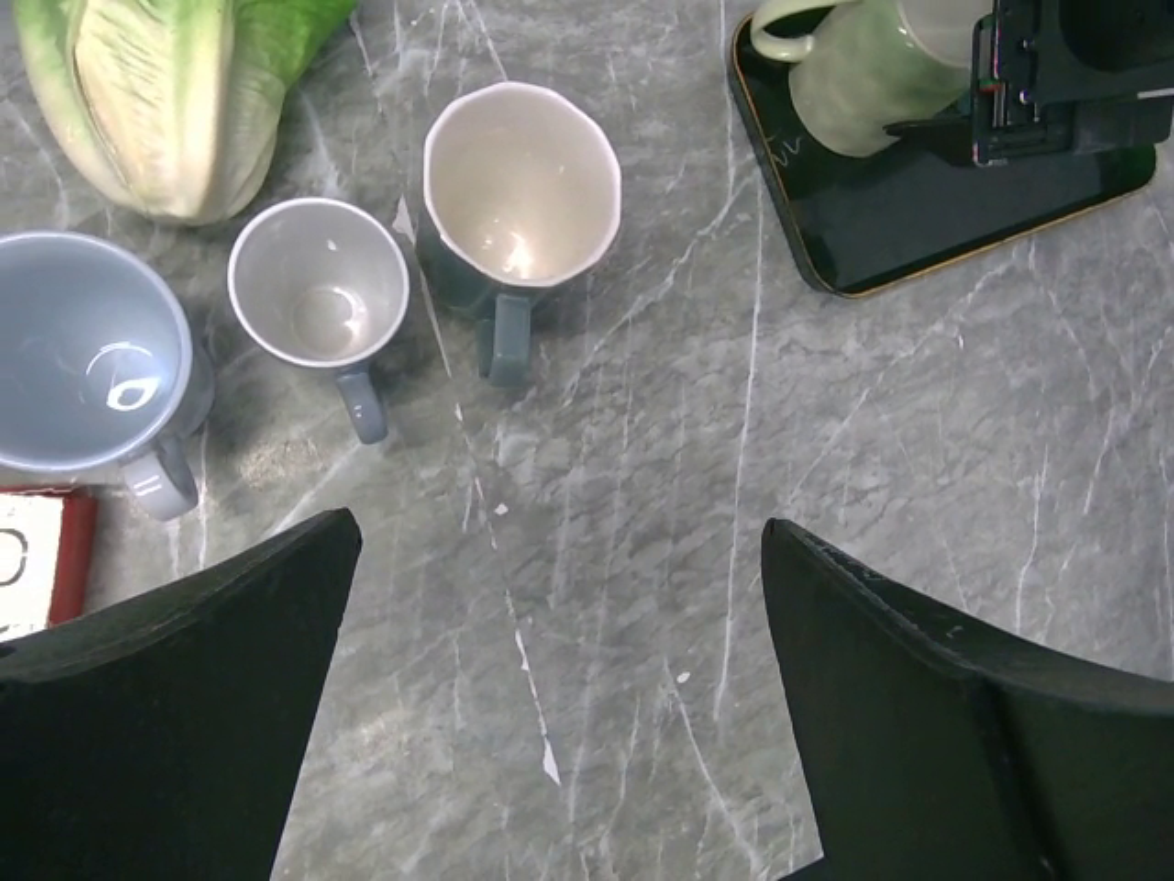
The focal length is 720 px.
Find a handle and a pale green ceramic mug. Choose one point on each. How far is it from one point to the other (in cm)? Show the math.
Handle: at (503, 334), depth ≈ 29.2 cm
Pale green ceramic mug: at (883, 63), depth ≈ 38.7 cm
Difference across the image ≈ 25.4 cm
Depth difference = 38.7 − 29.2 = 9.5 cm
Total distance = √(difference across the image² + depth difference²) = √(25.4² + 9.5²) = 27.1 cm
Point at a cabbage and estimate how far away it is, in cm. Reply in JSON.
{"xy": [160, 92], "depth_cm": 28.5}
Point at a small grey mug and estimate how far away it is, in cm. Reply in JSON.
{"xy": [523, 184], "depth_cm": 34.6}
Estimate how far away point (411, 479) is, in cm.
37.5
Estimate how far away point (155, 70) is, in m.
0.282
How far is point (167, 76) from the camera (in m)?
0.283
